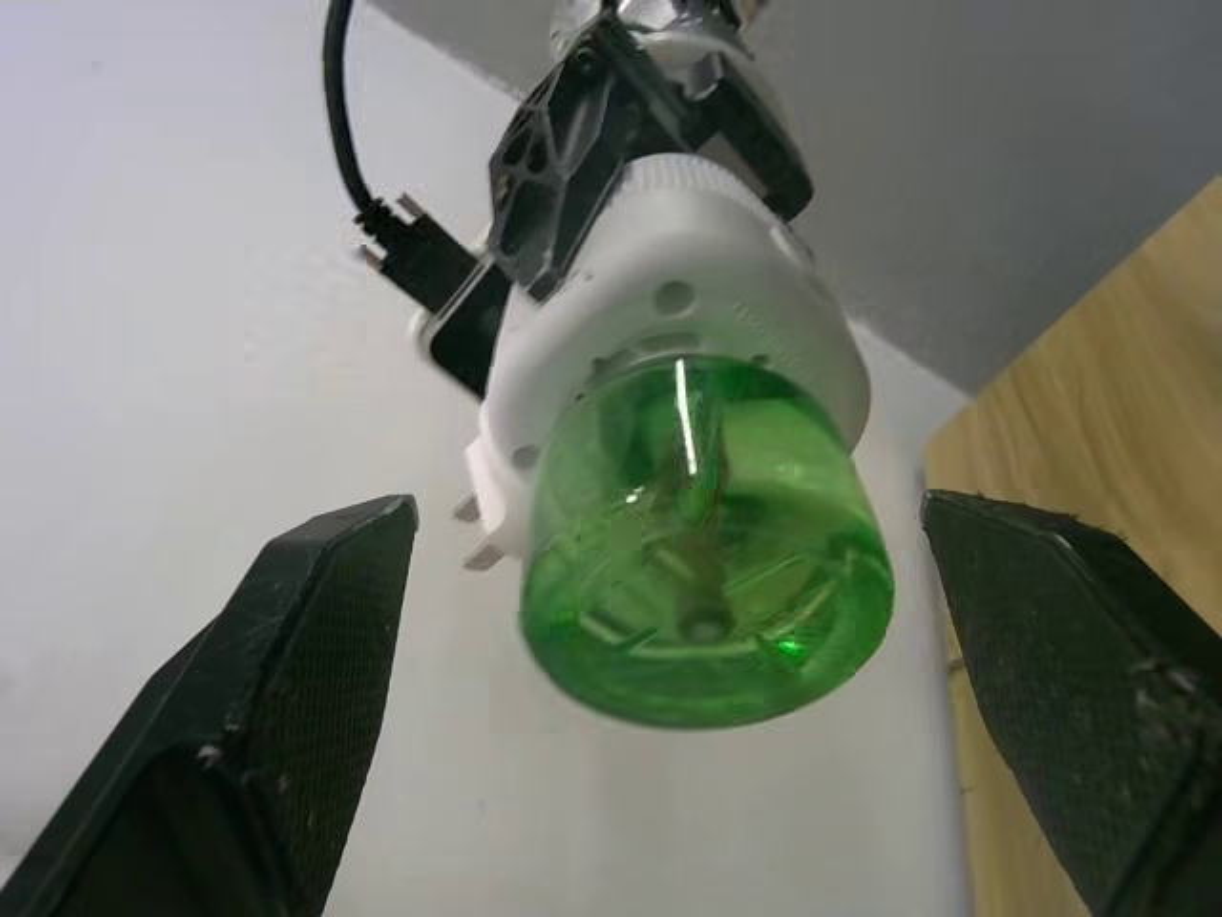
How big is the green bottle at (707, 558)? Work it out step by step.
Actual size ≈ 4.9 cm
Opposite edges: (707, 358), (707, 726)
Size in the image = 726 - 358 = 368 px
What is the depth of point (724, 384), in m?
0.099
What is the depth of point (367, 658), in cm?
8.2
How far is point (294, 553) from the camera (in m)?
0.076
